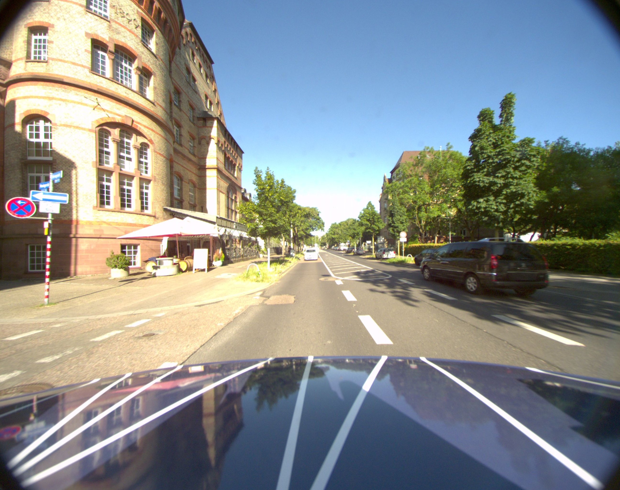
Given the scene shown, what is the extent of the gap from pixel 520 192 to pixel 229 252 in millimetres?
18331

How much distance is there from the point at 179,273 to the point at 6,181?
10.5 meters

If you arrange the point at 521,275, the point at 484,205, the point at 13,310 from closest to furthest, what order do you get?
1. the point at 521,275
2. the point at 13,310
3. the point at 484,205

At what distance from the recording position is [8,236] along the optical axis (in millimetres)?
11828

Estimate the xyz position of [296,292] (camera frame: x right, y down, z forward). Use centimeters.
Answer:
(-58, 173, 839)

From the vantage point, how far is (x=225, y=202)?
26906 mm

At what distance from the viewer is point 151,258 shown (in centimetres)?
1470

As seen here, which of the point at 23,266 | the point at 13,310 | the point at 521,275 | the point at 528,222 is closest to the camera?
the point at 521,275

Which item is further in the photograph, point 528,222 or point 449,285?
point 528,222

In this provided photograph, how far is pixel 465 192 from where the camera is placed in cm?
1154

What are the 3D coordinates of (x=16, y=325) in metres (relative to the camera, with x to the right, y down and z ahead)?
(-7.15, 1.90, 5.29)

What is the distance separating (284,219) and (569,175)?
3141cm

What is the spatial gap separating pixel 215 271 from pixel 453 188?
113 ft

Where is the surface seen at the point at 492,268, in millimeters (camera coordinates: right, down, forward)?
(5158, 597, 6206)

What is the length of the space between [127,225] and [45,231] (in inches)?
134

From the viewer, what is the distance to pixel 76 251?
12058mm

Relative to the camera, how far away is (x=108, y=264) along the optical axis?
11076 mm

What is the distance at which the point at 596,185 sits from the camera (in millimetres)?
22263

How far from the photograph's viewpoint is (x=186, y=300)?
740 centimetres

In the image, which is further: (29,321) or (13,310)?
(13,310)

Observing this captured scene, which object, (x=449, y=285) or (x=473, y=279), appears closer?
(x=473, y=279)

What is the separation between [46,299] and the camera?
787 cm

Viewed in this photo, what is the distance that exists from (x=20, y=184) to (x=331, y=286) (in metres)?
17.3
